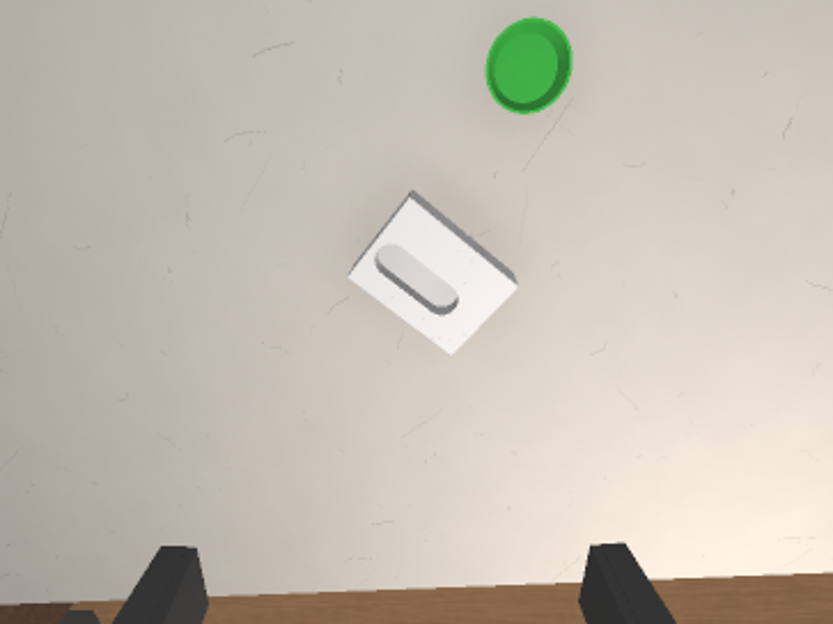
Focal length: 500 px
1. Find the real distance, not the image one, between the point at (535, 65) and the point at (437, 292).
0.15 metres.
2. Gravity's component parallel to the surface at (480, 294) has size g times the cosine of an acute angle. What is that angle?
90 deg.
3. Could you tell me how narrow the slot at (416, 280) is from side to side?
0.02 metres.
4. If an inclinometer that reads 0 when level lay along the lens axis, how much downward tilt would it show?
67 deg.
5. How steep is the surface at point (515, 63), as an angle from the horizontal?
0 deg.
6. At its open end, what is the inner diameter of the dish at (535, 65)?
0.05 metres.
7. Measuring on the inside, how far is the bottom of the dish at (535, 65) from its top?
0.01 metres.
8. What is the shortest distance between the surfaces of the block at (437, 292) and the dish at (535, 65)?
0.07 metres.
